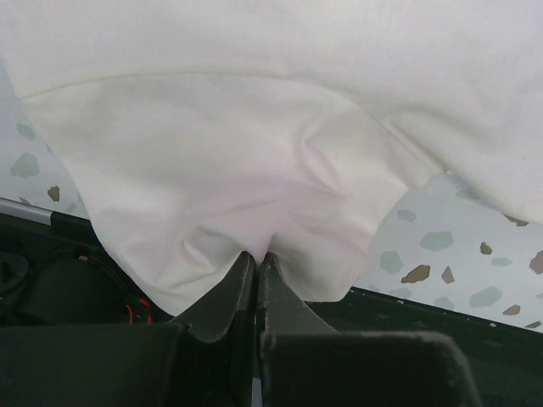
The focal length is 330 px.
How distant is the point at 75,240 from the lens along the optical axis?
222mm

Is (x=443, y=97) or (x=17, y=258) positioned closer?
(x=443, y=97)

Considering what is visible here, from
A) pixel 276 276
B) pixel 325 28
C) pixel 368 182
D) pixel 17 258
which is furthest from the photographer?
pixel 17 258

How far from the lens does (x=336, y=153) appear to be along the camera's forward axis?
17.2 cm

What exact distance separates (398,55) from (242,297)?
13.0 centimetres

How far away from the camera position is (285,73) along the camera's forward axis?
6.39 inches

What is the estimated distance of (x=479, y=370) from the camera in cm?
24.2

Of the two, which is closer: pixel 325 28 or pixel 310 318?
pixel 310 318

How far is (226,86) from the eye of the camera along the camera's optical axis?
169 mm

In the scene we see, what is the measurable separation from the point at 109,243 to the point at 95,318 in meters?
0.046

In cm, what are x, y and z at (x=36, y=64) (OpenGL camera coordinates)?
(-12.7, 7.5, -17.3)

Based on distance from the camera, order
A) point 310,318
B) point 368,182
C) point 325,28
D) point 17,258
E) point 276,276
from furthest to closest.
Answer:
1. point 17,258
2. point 368,182
3. point 325,28
4. point 276,276
5. point 310,318

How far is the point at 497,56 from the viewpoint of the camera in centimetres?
15.0

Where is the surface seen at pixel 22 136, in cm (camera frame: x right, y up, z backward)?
(-15.8, 4.4, -20.3)

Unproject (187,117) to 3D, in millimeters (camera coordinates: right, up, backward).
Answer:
(-48, 48, -178)

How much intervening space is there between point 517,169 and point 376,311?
0.125m

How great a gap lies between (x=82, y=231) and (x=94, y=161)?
0.200ft

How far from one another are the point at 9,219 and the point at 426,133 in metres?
0.269

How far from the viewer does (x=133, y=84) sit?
174 mm

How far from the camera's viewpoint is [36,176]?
0.707 feet

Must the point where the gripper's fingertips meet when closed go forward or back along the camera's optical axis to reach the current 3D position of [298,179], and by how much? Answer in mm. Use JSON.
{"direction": "forward", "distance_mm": 26}

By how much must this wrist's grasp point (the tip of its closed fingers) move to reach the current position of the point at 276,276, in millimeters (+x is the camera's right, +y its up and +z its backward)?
(8, 1, 36)

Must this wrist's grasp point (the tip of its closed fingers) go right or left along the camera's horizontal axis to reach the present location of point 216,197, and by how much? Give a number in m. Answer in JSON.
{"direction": "left", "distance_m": 0.025}

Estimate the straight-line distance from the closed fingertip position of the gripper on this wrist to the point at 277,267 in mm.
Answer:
27

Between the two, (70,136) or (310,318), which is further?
(70,136)

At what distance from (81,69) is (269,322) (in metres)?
0.171

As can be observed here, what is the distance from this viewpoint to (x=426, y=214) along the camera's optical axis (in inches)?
7.73
